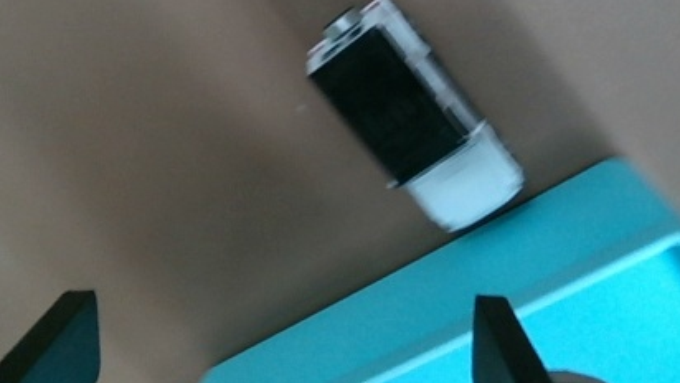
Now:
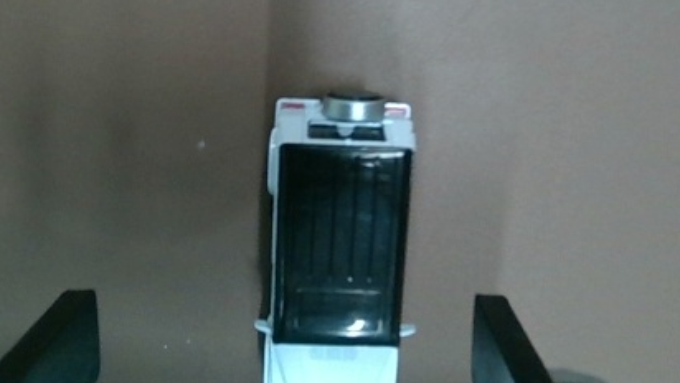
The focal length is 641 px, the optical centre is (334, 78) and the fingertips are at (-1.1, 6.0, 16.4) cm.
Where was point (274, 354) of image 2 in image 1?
[411, 195]
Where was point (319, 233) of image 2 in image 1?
[369, 109]
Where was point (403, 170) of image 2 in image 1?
[384, 40]
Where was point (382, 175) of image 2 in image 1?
[376, 49]
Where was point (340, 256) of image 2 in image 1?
[394, 110]
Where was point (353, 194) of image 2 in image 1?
[368, 74]
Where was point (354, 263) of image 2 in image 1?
[405, 108]
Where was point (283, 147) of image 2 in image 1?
[311, 78]
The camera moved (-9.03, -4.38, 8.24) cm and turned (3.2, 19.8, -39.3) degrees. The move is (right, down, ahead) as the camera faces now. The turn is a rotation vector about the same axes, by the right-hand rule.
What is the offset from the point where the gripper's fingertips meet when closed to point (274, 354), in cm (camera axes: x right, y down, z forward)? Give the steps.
Same point in image 1: (411, 195)
Lens distortion: small
Corrected for the turn = (411, 195) rotated by (-3.2, -19.8, 39.3) degrees = (93, 183)
Shift in x = 93 - 274 = -181 px
Pixels from centre = 93 - 334 = -241 px
Depth = (focal length * move right - pixels from centre * move ahead) / shift = (641 * (-9.03) - (-241) * 8.24) / (-181) = (-5788.23 - (-1985.84)) / (-181) = -3802.39 / (-181) = 21.0 cm
Right of the camera = (x - centre x) * depth / focal length = (274 - 334) * 21.0 / 641 = -2.0 cm
Down from the camera = (y - centre y) * depth / focal length = (354 - 78) * 21.0 / 641 = 9.0 cm
Offset = (right, down, depth) - fingertips = (-2.0, 9.0, 21.0) - (-1.1, 6.0, 16.4) = (-0.9, 3.0, 4.6) cm
Between the fingers? no
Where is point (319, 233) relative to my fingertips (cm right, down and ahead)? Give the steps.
Same point in image 1: (369, 109)
Lens distortion: small
Corrected for the turn = (369, 109) rotated by (-3.2, -19.8, 39.3) degrees = (117, 84)
Shift in x = 117 - 319 = -202 px
Pixels from centre = 117 - 334 = -217 px
Depth = (focal length * move right - pixels from centre * move ahead) / shift = (641 * (-9.03) - (-217) * 8.24) / (-202) = (-5788.23 - (-1788.08)) / (-202) = -4000.15 / (-202) = 19.8 cm
Right of the camera = (x - centre x) * depth / focal length = (319 - 334) * 19.8 / 641 = -0.5 cm
Down from the camera = (y - centre y) * depth / focal length = (233 - 78) * 19.8 / 641 = 4.8 cm
Offset = (right, down, depth) - fingertips = (-0.5, 4.8, 19.8) - (-1.1, 6.0, 16.4) = (0.6, -1.2, 3.4) cm
Between the fingers? no
